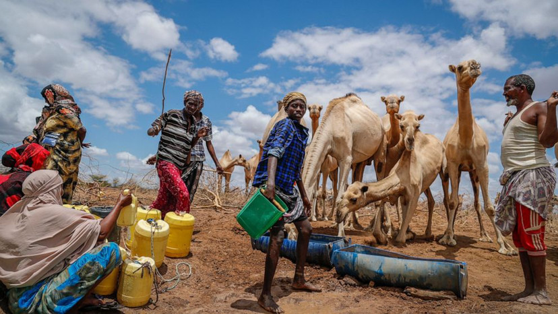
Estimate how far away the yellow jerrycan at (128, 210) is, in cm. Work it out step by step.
Opposite edges: (128, 189), (121, 227)
Actual size ≈ 39.7 cm
Apparent size = √((128 - 121)² + (227 - 189)²) = 39 px
Focal length ≈ 370 px
Depth = focal length × actual size / apparent size = 370 × 39.7 / 39 = 376.6 cm
